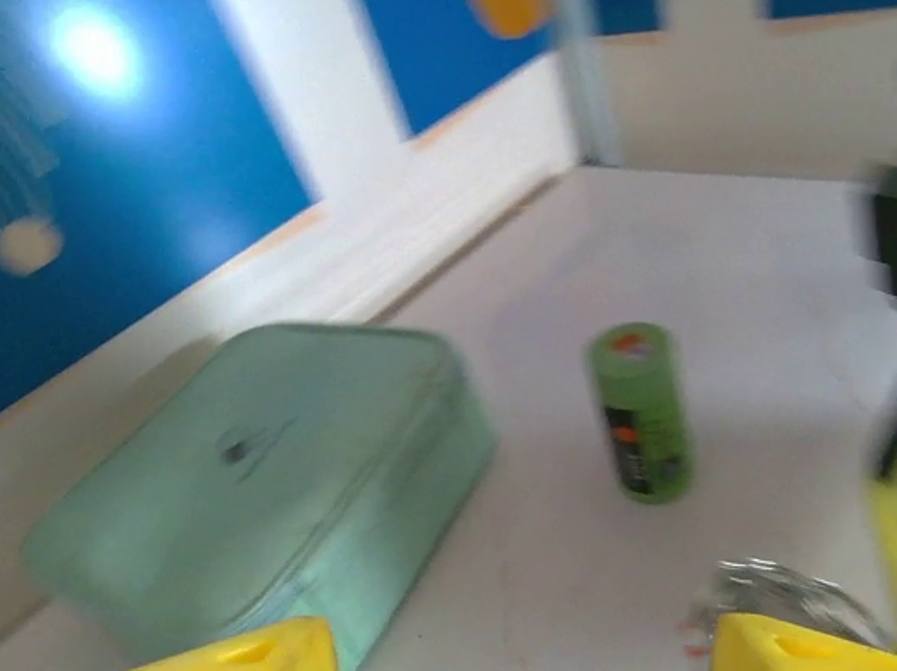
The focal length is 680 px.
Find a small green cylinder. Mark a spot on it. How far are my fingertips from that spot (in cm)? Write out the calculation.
Where the fingertips would meet: pixel (523, 651), depth ≈ 9.4 cm
Small green cylinder: pixel (641, 413), depth ≈ 37.7 cm
Ahead = object depth - fingertip depth = 37.7 - 9.4 = 28.3 cm
Right of the fingertips ≈ 7.0 cm
Down from the fingertips ≈ -2.7 cm
Straight-line distance = √(ahead² + right² + down²) = √(28.3² + 7.0² + (-2.7)²) = 29.3 cm
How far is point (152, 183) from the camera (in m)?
0.534
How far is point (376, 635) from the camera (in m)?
0.398
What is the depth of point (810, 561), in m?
0.368
